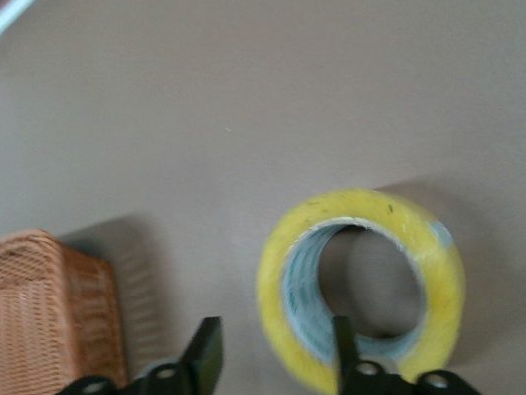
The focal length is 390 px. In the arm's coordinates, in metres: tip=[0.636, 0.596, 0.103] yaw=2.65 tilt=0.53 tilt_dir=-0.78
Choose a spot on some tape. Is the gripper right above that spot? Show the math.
Tape: pixel (295, 316)
Where the gripper would land: (347, 295)
Offset right in the image ~ -0.013 m
Offset up in the image ~ -0.005 m
Image right, in the arm's axes = (cos(yaw), sin(yaw)) = (cos(2.65), sin(2.65)) = (-0.882, 0.472)
Image up, in the arm's axes = (-sin(yaw), cos(yaw)) = (-0.472, -0.882)
Move = offset right * image right + offset up * image up = -0.013 * (-0.882, 0.472) + (-0.005) * (-0.472, -0.882) = (0.014, -0.002) m
Target = tip + move = (0.636, 0.596) + (0.014, -0.002) = (0.650, 0.594) m
Length of the move = sqrt(0.014**2 + (-0.002)**2) = 0.014 m
Lined up (within 0.02 m)? 0.014 < 0.02, so yes
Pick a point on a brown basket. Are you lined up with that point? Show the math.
Brown basket: pixel (39, 331)
Where the gripper would land: (347, 295)
Offset right in the image ~ -0.328 m
Offset up in the image ~ -0.068 m
Image right, in the arm's axes = (cos(yaw), sin(yaw)) = (cos(2.65), sin(2.65)) = (-0.882, 0.472)
Image up, in the arm's axes = (-sin(yaw), cos(yaw)) = (-0.472, -0.882)
Move = offset right * image right + offset up * image up = -0.328 * (-0.882, 0.472) + (-0.068) * (-0.472, -0.882) = (0.321, -0.095) m
Target = tip + move = (0.636, 0.596) + (0.321, -0.095) = (0.957, 0.501) m
Length of the move = sqrt(0.321**2 + (-0.095)**2) = 0.335 m
Lined up (within 0.02 m)? 0.335 >= 0.02, so no
